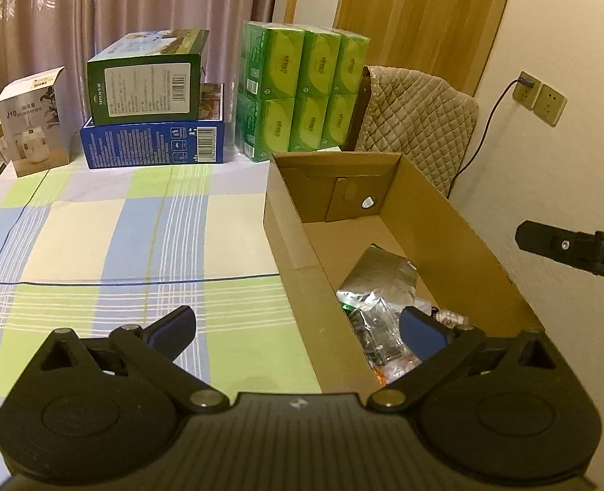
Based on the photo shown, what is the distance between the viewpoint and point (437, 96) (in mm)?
724

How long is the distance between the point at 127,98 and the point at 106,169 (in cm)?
15.3

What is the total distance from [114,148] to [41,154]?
17.9cm

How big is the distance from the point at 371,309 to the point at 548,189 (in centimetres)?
67.1

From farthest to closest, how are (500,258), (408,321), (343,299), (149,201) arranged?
(500,258)
(149,201)
(343,299)
(408,321)

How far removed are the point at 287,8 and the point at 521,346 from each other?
1.109 meters

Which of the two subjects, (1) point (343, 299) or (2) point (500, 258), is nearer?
(1) point (343, 299)

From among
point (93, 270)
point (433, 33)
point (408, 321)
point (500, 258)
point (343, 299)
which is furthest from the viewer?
point (500, 258)

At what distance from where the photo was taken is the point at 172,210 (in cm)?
46.9

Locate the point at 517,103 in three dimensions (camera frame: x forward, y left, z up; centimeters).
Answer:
(64.6, -60.1, 38.8)

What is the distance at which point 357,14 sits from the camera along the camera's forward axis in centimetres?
56.5

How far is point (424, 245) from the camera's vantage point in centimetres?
44.2

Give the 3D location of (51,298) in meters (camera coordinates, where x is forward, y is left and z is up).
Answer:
(0.315, 0.335, -0.076)

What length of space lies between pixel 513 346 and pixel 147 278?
1.326ft

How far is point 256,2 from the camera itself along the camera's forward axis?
107.2cm

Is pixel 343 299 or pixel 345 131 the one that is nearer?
pixel 343 299

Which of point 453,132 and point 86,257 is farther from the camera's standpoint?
point 453,132

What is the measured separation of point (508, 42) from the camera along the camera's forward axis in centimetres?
60.6

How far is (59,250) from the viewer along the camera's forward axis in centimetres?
36.6

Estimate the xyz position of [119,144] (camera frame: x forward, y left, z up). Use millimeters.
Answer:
(484, 339, 184)

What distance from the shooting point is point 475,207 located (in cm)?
87.4

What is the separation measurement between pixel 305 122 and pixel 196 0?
41.70 inches

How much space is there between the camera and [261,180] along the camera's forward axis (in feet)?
1.845
